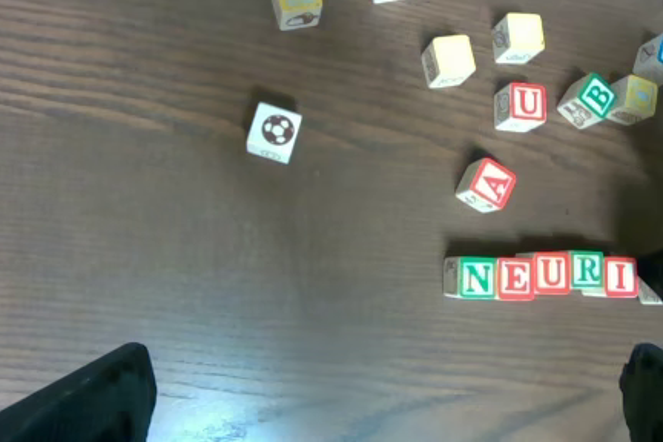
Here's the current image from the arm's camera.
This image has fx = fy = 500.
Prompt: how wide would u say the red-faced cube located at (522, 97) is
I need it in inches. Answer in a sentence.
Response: The red-faced cube located at (522, 97) measures 1.5 in across.

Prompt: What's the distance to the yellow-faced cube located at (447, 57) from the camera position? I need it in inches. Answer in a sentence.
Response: The estimated depth of the yellow-faced cube located at (447, 57) from the camera is 14.8 in.

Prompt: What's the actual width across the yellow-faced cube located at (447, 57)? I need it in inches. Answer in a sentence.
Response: To fit around the yellow-faced cube located at (447, 57), the fingers should spread 1.5 in.

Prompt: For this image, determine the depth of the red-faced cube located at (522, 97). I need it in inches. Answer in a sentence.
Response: From the viewpoint of this photo, the red-faced cube located at (522, 97) is 15.3 in away.

